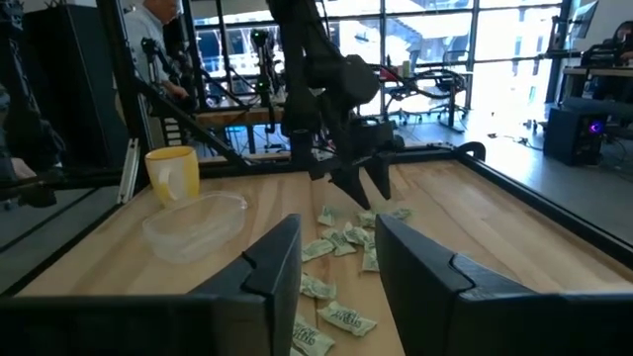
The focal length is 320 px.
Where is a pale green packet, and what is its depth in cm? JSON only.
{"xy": [319, 247], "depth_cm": 43.9}
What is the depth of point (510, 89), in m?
4.210
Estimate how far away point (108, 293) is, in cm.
38.0
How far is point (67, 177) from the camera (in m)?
0.757
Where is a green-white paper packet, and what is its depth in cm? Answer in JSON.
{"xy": [339, 315], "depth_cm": 31.5}
